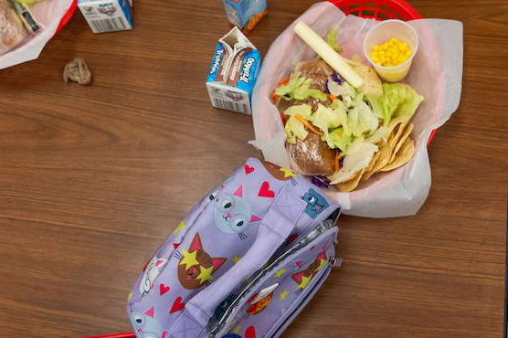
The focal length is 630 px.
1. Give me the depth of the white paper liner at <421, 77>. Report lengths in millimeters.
738 mm
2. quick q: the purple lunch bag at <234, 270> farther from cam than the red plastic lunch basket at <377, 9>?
nope
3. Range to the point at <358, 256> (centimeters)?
72.5 cm
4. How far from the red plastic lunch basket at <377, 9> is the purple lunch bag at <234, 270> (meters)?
0.403 m
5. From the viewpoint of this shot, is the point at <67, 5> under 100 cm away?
yep
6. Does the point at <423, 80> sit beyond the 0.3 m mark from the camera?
yep
